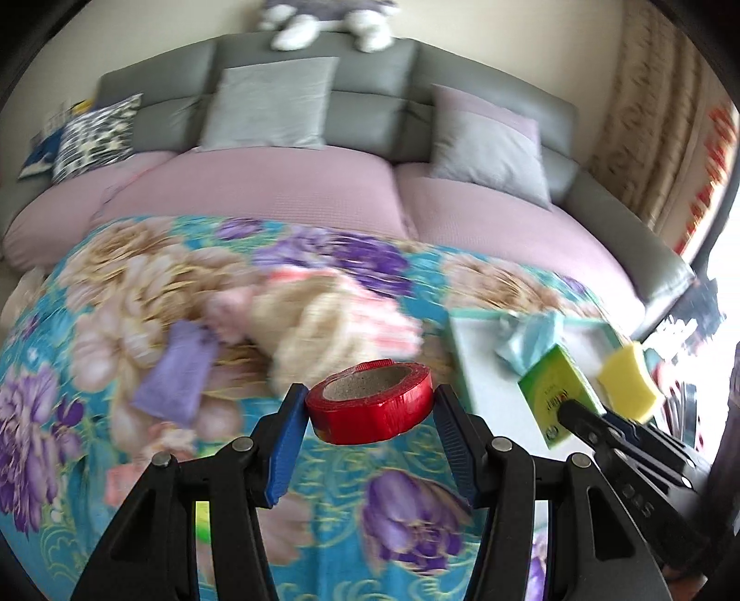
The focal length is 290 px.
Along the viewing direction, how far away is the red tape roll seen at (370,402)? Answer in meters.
About 0.093 m.
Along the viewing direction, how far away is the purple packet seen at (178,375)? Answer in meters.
About 0.196 m.
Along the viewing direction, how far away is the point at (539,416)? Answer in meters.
About 0.172 m.
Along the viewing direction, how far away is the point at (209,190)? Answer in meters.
About 0.455 m.
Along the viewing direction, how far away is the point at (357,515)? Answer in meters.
About 0.173 m.
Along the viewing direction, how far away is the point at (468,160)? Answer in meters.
About 0.673 m.
